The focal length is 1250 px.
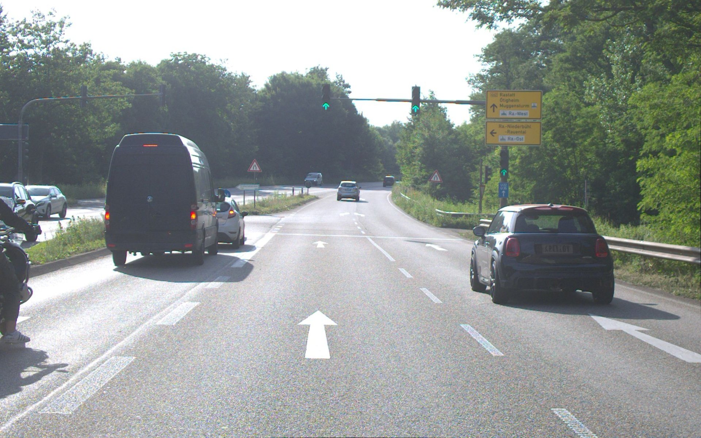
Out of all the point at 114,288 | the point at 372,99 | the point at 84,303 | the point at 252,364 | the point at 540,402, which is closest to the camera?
the point at 540,402

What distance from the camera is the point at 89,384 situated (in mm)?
10092

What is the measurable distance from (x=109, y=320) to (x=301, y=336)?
290 cm

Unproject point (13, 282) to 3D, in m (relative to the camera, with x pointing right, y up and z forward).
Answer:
(-3.22, -0.65, 12.04)

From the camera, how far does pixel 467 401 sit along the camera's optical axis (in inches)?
378

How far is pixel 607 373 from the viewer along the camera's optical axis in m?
11.2

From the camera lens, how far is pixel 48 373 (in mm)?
10868

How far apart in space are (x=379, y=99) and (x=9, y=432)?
44.3 m

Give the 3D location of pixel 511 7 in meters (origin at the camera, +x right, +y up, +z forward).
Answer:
(3.88, 4.90, 29.69)

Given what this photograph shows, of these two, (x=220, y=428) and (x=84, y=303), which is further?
(x=84, y=303)

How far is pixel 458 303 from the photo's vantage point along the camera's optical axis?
1831cm

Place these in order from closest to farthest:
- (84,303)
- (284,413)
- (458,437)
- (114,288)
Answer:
(458,437)
(284,413)
(84,303)
(114,288)

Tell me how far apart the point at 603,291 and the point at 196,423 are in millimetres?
9369

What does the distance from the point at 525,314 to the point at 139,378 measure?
25.3ft

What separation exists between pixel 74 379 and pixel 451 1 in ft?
71.9

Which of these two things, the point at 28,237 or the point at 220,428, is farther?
the point at 28,237

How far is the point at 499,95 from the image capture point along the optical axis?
51.5 metres

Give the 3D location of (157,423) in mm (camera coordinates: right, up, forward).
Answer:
(-1289, -1402, 8437)

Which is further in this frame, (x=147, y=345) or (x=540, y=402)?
(x=147, y=345)

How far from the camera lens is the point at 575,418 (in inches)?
351

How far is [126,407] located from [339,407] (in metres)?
1.58

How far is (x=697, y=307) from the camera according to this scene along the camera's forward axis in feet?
59.8

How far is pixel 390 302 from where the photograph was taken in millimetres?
18300
